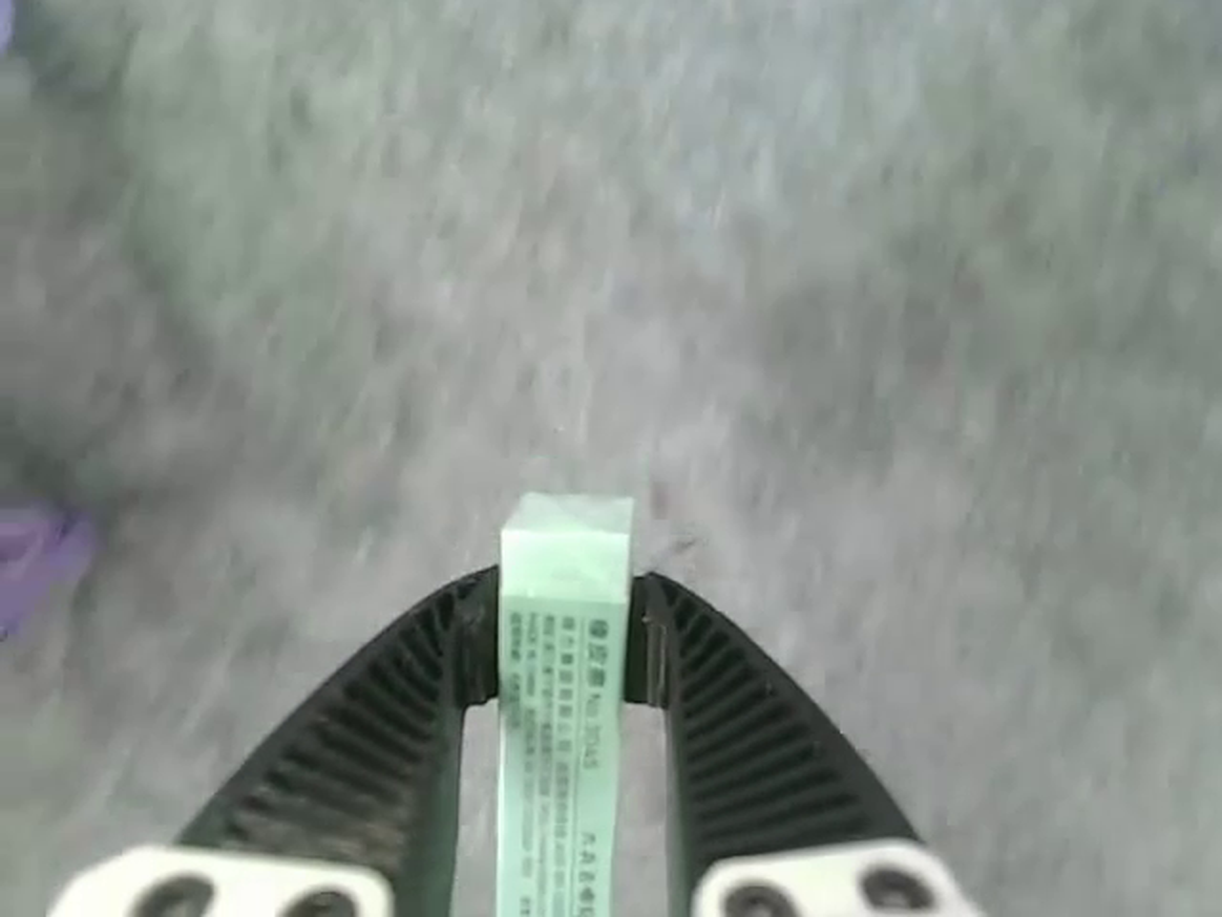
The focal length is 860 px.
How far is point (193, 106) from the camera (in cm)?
17.4
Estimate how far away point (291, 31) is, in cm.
17.2
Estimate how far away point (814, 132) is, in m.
0.182
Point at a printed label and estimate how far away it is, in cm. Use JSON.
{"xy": [558, 767], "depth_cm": 12.8}
